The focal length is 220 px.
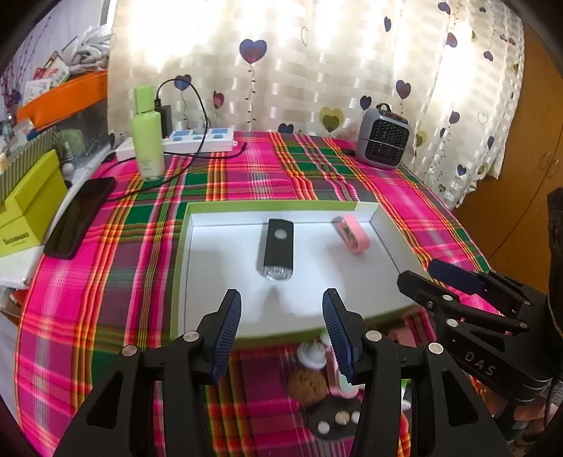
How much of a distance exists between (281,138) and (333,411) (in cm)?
51.0

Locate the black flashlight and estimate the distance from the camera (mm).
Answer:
[278, 248], 206 mm

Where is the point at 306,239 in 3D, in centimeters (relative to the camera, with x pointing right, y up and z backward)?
(2.9, -0.1, -24.9)

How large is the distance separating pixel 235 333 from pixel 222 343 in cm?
2.0

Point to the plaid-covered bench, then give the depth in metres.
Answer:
(274, 176), 0.338 metres

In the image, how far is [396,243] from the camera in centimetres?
24.0

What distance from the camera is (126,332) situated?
0.471 ft

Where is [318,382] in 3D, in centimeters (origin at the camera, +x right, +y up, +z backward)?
(2.7, -10.3, -12.9)

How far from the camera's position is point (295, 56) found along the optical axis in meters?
0.379

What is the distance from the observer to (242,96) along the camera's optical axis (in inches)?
17.12

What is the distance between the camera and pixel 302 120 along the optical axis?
0.517 meters

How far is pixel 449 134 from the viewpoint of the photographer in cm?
61.9

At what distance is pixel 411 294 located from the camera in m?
0.137

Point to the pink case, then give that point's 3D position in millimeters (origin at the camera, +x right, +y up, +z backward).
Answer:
(352, 234), at (84, 6, -247)

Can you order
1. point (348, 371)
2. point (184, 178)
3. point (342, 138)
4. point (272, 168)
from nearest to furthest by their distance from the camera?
point (348, 371) < point (184, 178) < point (272, 168) < point (342, 138)

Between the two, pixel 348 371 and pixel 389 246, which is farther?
pixel 389 246

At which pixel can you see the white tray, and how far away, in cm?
(385, 243), 25.8 cm

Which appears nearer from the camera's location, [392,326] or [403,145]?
[392,326]

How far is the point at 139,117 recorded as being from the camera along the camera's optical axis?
22.1cm

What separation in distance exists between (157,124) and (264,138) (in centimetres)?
25.9

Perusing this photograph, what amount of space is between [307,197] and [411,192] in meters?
0.257
